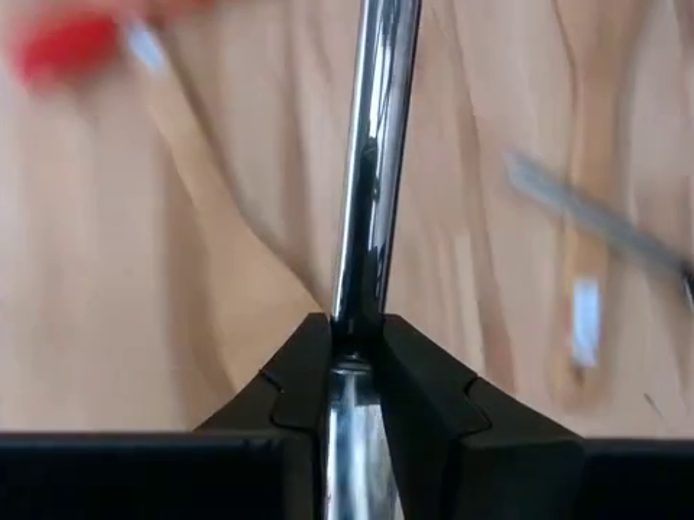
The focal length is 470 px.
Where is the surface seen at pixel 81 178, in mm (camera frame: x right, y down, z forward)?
(-166, -51, 280)

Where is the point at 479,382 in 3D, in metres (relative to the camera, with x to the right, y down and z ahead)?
(0.020, 0.019, 0.075)

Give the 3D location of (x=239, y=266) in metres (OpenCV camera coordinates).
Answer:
(-0.063, 0.004, 0.270)

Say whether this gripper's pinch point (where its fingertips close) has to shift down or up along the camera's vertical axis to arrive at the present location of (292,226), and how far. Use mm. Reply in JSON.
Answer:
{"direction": "up", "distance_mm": 40}

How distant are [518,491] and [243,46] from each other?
12.11 inches

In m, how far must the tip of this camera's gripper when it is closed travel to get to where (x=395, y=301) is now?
0.167

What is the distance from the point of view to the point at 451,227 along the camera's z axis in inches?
11.04

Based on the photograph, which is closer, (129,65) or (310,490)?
(310,490)

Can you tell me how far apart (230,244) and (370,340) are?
18.7 cm

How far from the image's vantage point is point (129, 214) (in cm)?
27.8

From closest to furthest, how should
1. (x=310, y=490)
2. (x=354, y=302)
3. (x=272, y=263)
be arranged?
(x=310, y=490), (x=354, y=302), (x=272, y=263)

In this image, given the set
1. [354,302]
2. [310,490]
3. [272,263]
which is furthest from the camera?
[272,263]

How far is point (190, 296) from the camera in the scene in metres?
0.272

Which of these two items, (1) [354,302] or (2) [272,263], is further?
(2) [272,263]

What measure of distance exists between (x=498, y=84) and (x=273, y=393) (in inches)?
10.88

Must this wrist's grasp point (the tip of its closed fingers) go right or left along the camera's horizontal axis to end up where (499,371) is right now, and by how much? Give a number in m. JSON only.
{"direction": "right", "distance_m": 0.083}

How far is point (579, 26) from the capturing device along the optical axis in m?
0.296

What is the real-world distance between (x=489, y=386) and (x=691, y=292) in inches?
10.39

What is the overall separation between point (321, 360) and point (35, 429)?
265mm

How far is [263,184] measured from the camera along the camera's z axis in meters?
0.283

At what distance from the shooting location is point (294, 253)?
0.910 feet

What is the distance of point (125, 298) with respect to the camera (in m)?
0.271

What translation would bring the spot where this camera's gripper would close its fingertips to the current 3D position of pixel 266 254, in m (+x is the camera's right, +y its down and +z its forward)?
(-0.049, -0.023, 0.161)

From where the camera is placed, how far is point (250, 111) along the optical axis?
0.290 metres

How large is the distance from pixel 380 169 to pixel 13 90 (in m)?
0.300

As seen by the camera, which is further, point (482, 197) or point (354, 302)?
point (482, 197)

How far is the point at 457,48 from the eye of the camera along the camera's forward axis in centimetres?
29.6
